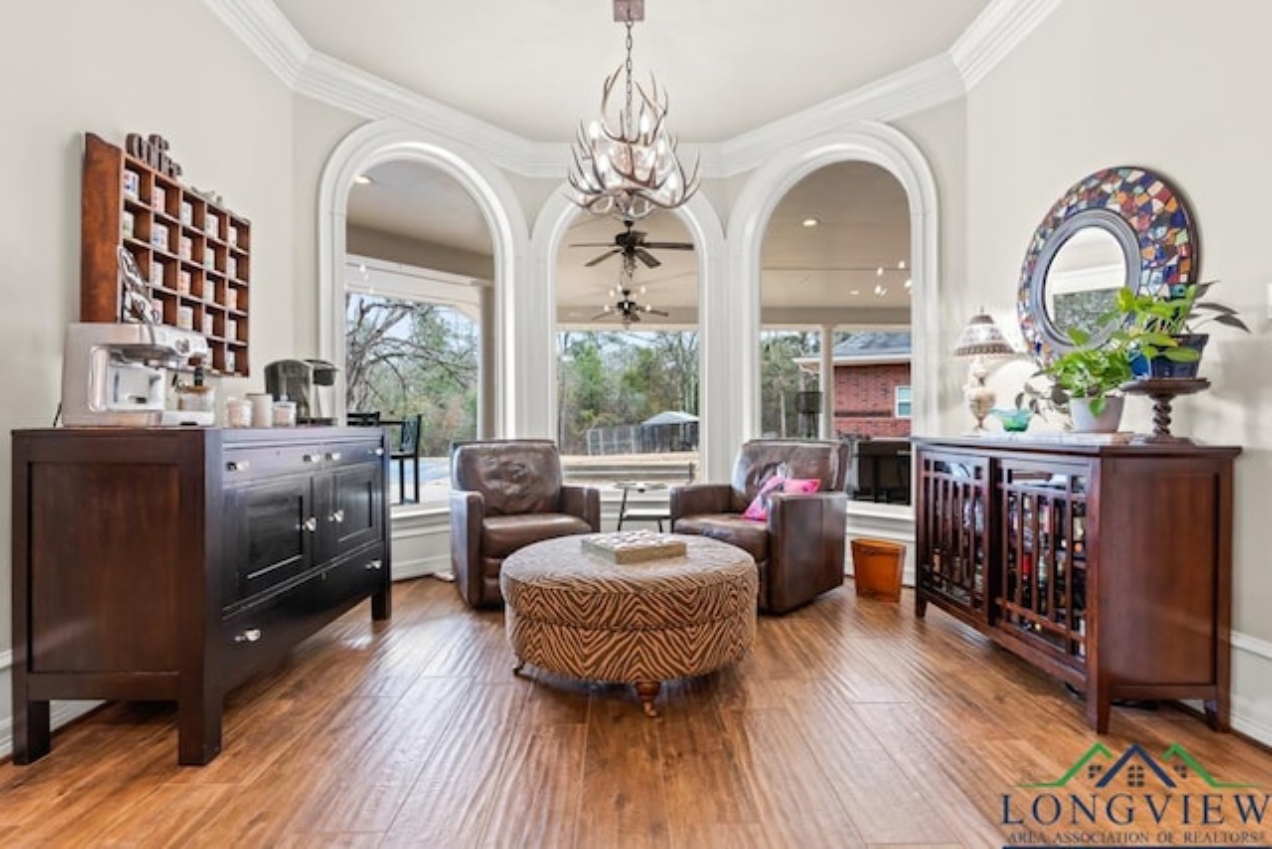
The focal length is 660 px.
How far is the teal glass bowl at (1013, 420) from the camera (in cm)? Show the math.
Endpoints: (993, 415), (1032, 416)
True span ~ 19.2 cm
Span in pixels = sqrt((1032 - 993)**2 + (416 - 415)**2) = 39 px
Depth = focal length * true span / span in pixels = 660 * 19.2 / 39 = 324.9 cm
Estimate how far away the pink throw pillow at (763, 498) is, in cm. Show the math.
Endpoints: (777, 475), (753, 520)
True span ~ 32.0 cm
Span in pixels = sqrt((777 - 753)**2 + (520 - 475)**2) = 51 px
Depth = focal length * true span / span in pixels = 660 * 32.0 / 51 = 414.1 cm
